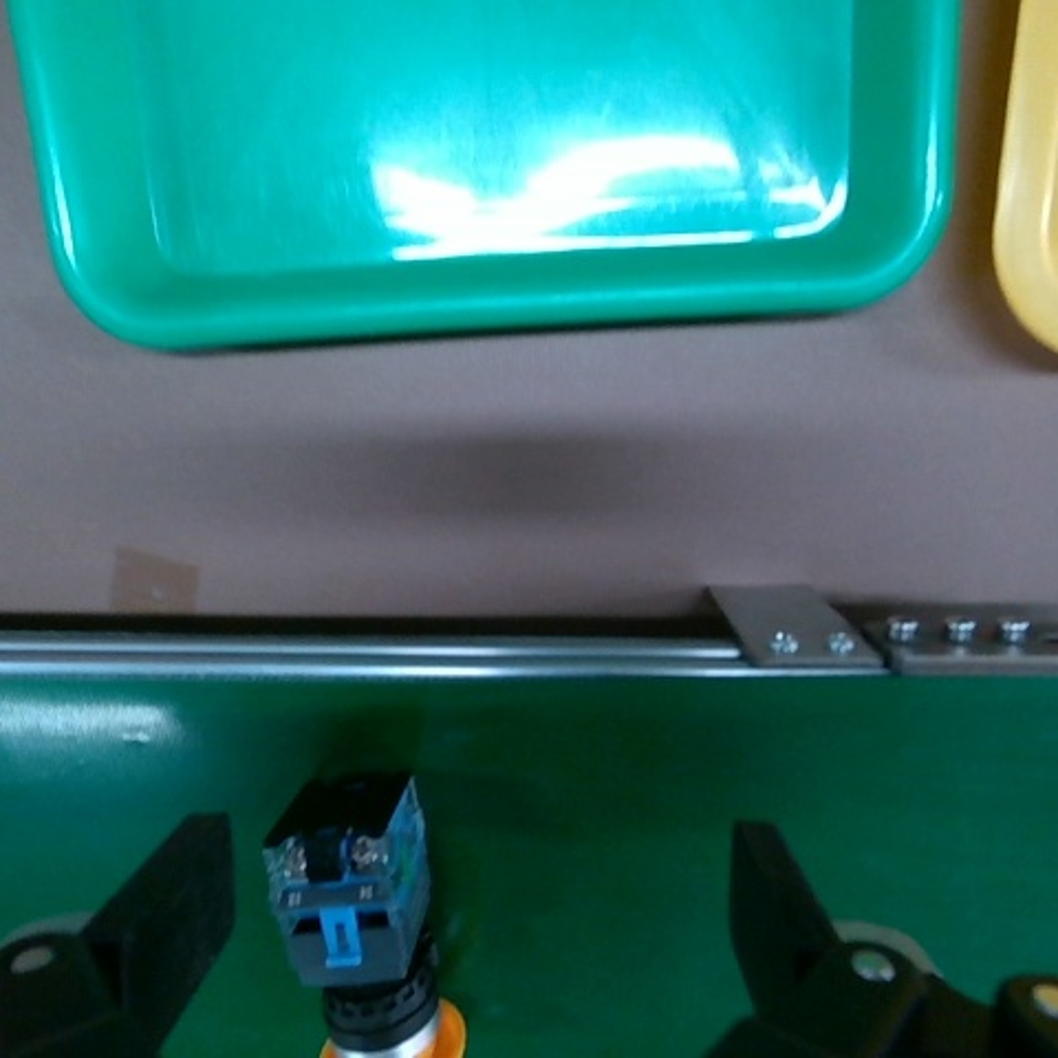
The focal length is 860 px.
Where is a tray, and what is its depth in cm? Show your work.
Pixel: (287, 170)
Opposite edges: (40, 174), (948, 174)
Size in pixels = 948 - 40 = 908 px
Actual size ≈ 25.1 cm
Distance from the camera = focal length · actual size / size in pixels = 860 · 25.1 / 908 = 23.8 cm
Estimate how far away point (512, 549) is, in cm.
28.2
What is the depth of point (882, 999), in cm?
9.8
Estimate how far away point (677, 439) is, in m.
0.271
